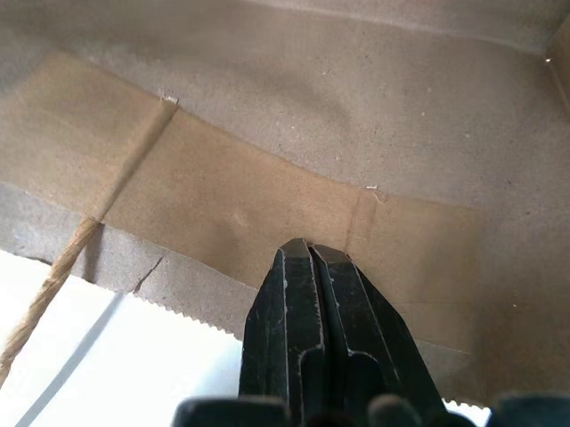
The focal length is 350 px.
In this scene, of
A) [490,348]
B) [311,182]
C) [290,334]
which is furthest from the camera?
[311,182]

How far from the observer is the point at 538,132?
0.383ft

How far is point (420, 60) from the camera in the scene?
130 mm

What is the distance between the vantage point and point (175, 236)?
104mm

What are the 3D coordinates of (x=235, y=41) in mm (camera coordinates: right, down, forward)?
(-18, -67, 135)

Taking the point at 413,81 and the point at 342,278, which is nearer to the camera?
the point at 342,278

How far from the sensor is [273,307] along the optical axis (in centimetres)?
6.8

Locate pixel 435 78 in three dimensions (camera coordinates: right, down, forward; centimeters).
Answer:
(5.7, -5.0, 12.8)

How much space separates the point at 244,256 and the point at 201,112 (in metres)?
0.06

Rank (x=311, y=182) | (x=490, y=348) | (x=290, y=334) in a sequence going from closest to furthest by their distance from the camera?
1. (x=290, y=334)
2. (x=490, y=348)
3. (x=311, y=182)

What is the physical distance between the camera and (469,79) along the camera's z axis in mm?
127

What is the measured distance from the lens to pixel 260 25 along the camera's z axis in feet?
0.46

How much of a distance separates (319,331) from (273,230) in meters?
0.05

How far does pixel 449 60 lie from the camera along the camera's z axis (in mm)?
130

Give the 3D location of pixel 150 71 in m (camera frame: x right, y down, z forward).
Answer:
(-0.049, -0.053, 0.129)

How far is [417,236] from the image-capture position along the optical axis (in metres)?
0.11

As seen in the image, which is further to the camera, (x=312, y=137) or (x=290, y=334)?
(x=312, y=137)

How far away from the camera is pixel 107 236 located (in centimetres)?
10.4

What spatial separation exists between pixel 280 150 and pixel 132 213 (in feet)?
0.17

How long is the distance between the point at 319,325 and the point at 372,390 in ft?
0.04

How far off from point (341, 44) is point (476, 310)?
10.4 centimetres

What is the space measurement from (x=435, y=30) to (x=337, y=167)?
71mm

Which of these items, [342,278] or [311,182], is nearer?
[342,278]
